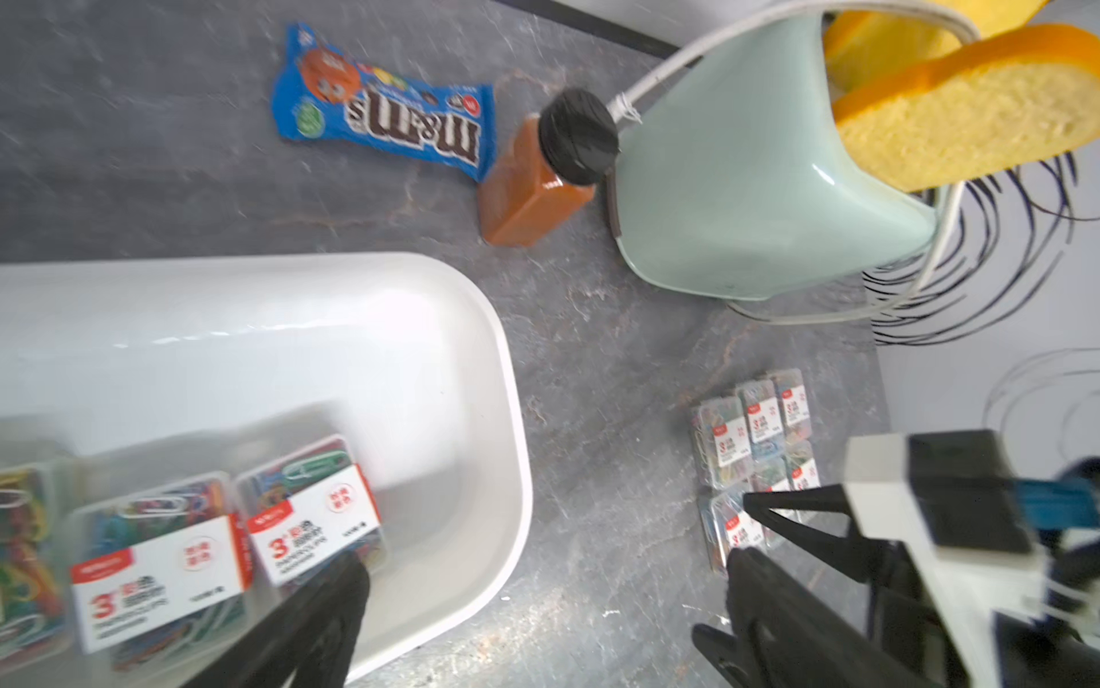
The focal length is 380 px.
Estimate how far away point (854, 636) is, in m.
0.06
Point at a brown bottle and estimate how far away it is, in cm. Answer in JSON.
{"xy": [547, 170], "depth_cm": 20.2}
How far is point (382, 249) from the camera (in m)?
0.24
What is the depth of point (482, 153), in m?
0.27
